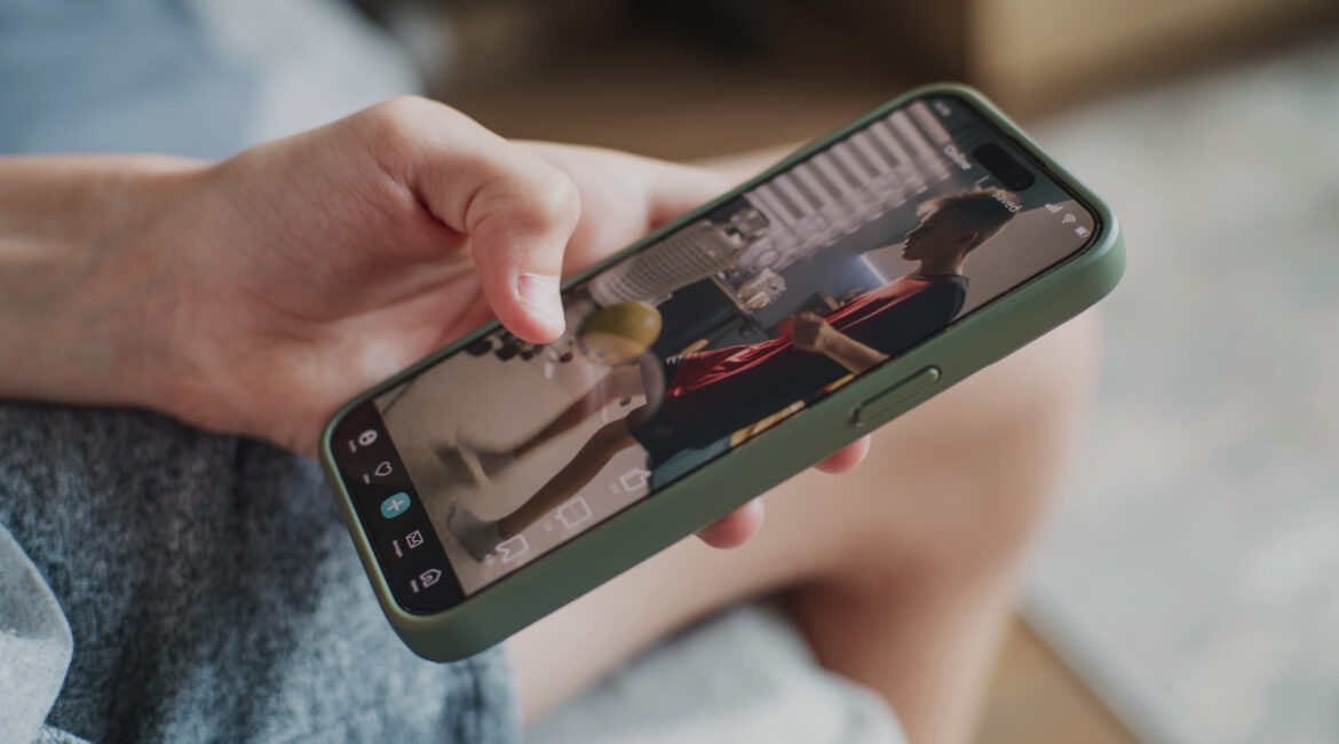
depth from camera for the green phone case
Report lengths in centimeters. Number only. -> 25.1
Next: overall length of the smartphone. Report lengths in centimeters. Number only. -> 14.1
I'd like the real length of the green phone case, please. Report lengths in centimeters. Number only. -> 13.9
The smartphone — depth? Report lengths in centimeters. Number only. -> 26.7
